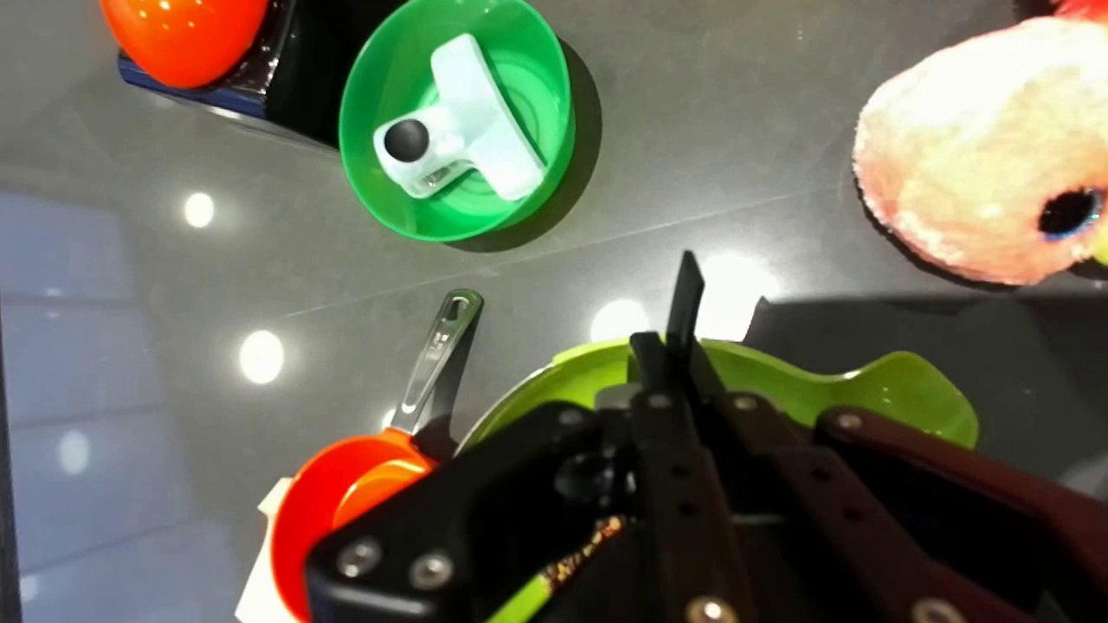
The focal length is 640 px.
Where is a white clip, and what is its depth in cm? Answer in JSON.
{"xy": [485, 130], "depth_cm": 31.2}
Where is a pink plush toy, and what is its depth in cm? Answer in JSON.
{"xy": [961, 147], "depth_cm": 20.3}
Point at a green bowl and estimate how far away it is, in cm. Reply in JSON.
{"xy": [370, 164], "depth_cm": 32.8}
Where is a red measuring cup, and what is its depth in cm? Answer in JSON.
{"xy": [316, 497], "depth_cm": 33.0}
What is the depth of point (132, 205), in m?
0.444
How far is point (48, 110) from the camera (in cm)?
48.0
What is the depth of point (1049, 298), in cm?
25.2
